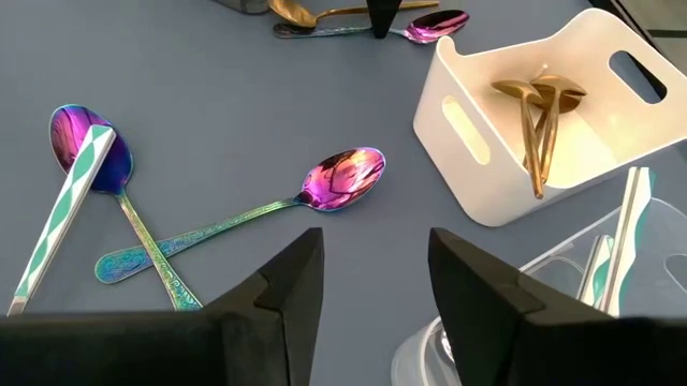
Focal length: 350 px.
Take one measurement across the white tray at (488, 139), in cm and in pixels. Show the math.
Actual size ≈ 19.8 cm
Edges: (428, 153), (650, 47)
Size in pixels = √((650 − 428)² + (153 − 47)²) = 246 px
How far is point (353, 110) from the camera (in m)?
0.317
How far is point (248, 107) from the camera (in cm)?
30.1
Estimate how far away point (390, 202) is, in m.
0.276
